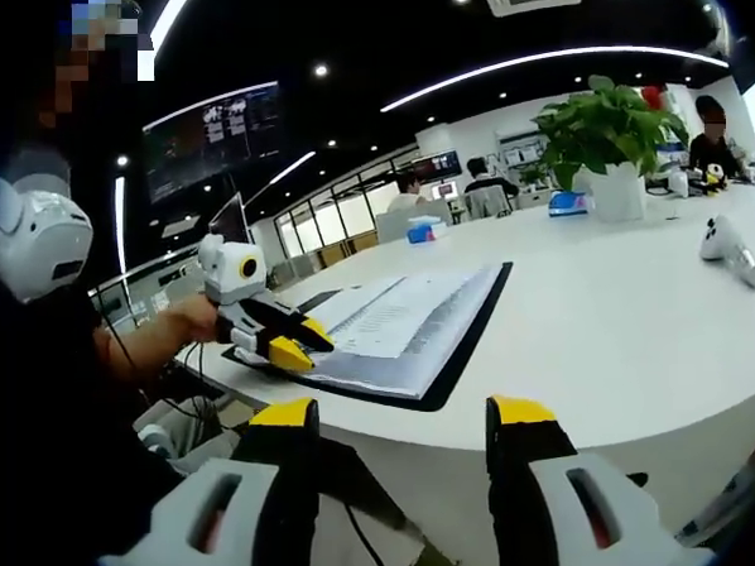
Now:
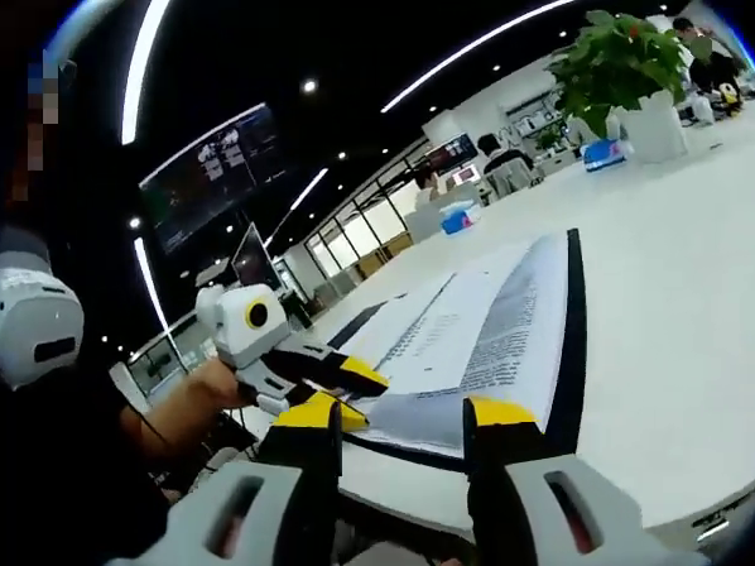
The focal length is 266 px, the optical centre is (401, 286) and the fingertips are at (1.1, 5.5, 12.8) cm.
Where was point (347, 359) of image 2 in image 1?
[308, 319]
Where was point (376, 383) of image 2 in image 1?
[327, 342]
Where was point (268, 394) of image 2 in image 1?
[242, 329]
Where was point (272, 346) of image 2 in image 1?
[249, 296]
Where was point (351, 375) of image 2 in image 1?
[309, 332]
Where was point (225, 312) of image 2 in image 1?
[223, 258]
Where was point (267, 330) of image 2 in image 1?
[251, 281]
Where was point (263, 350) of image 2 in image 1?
[243, 296]
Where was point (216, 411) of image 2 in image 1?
[182, 345]
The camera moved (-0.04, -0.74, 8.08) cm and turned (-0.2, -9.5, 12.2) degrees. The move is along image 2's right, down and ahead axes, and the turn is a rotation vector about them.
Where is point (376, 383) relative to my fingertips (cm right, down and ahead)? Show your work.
In image 1: (327, 342)
Lens distortion: small
Corrected for the turn = (327, 342) rotated by (0.2, 9.5, -12.2) degrees = (385, 349)
Shift in y = 349 - 383 = -34 px
Pixels from centre = 349 - 286 = 63 px
Depth = (focal length * move down - pixels from centre * move ahead) / shift = (266 * (-0.74) - 63 * 8.08) / (-34) = (-196.84 - 509.04) / (-34) = -705.88 / (-34) = 20.8 cm
Right of the camera ~ -2.0 cm
Down from the camera ~ 8.0 cm
Offset = (right, down, depth) - fingertips = (-2.0, 8.0, 20.8) - (1.1, 5.5, 12.8) = (-3.1, 2.5, 8.0) cm
Between the fingers? no
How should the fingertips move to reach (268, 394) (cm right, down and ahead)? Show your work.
In image 1: (242, 329)
Lens distortion: too large to triangulate
Depth ~ 19.0 cm
Right of the camera ~ -11.2 cm
Down from the camera ~ 9.1 cm
Offset = (right, down, depth) - fingertips = (-11.2, 9.1, 19.0) - (1.1, 5.5, 12.8) = (-12.3, 3.6, 6.2) cm
Between the fingers? no
